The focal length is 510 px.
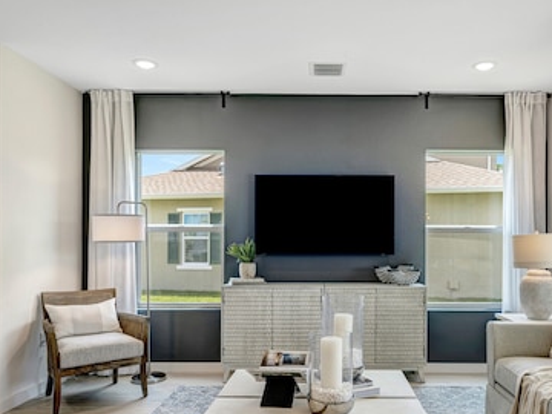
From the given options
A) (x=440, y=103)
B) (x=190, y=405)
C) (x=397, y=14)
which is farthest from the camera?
(x=440, y=103)

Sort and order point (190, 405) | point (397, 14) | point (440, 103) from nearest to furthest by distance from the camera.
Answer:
point (397, 14) → point (190, 405) → point (440, 103)

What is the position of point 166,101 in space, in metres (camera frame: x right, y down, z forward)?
(-1.02, -0.99, 5.09)

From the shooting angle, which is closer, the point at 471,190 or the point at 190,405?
the point at 190,405

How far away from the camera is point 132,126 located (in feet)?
16.4

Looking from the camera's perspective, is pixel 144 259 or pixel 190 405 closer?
pixel 190 405

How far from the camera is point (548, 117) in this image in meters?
4.65

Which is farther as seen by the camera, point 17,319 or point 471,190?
point 471,190

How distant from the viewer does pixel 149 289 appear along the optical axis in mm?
4897

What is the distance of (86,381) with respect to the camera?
461 cm

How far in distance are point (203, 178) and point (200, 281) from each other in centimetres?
100

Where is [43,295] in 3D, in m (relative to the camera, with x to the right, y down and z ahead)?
(-1.82, 0.71, 4.23)

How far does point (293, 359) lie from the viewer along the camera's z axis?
2.71 meters

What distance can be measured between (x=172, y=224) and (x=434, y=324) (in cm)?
271

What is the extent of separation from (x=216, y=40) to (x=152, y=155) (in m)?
1.83

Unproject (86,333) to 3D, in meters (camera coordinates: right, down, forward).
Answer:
(-1.47, 1.00, 4.13)

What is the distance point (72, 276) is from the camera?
4.85 m

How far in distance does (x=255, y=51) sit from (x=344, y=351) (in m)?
2.44

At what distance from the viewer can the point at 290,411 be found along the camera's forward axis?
7.36 ft

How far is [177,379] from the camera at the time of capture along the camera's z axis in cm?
454

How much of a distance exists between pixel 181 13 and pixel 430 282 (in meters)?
3.19

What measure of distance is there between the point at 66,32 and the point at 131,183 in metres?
1.61

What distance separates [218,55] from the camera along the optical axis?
13.1ft
